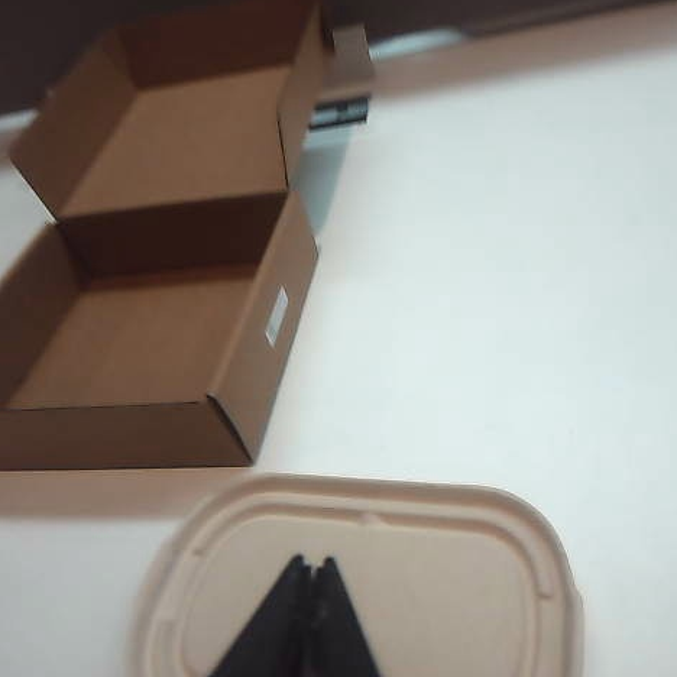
**Question:** How far ahead of your fingertips is the lid near (485, 576), counting only the way the gripper faces (cm)? Digits only.
**Answer:** 13.3

**Question:** The lid near (485, 576): left or right of the hand?
**Answer:** right

